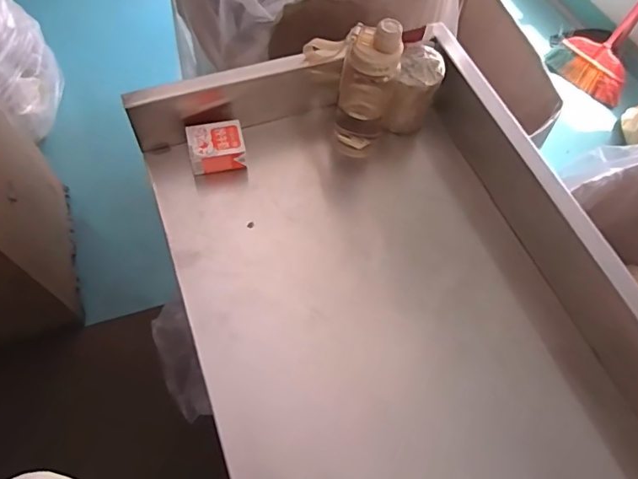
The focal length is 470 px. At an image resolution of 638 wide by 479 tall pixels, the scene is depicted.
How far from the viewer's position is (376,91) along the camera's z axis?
29.29 inches

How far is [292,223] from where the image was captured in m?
0.723

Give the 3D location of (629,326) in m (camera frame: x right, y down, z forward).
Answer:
(0.384, 0.108, 0.594)

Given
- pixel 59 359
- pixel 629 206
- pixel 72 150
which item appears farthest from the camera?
pixel 72 150

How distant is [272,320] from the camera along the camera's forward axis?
2.128 ft

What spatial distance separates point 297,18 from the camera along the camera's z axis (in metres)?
0.810

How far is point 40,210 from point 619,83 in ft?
7.791

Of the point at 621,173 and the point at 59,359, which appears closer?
the point at 621,173

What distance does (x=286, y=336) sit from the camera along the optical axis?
25.13 inches

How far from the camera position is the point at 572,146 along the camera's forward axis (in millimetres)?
2097

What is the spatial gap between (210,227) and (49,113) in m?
1.582

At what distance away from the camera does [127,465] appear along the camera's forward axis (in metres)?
1.039

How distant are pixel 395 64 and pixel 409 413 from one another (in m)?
0.468

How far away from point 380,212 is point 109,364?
0.759 m

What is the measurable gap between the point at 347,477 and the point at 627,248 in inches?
35.37

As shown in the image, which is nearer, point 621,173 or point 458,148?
point 458,148

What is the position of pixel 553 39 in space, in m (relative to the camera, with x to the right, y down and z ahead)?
(1.162, -0.994, 2.374)

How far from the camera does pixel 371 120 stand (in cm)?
77.0

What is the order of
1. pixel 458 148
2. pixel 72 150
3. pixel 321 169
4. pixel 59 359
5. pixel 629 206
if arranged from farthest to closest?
pixel 72 150, pixel 59 359, pixel 629 206, pixel 321 169, pixel 458 148

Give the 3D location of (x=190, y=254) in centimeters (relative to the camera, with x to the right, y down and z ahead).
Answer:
(-18.8, 2.2, 68.6)

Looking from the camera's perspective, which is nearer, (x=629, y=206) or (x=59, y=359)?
(x=629, y=206)

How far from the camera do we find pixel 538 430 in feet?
2.004

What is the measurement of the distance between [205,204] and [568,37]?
2.300m
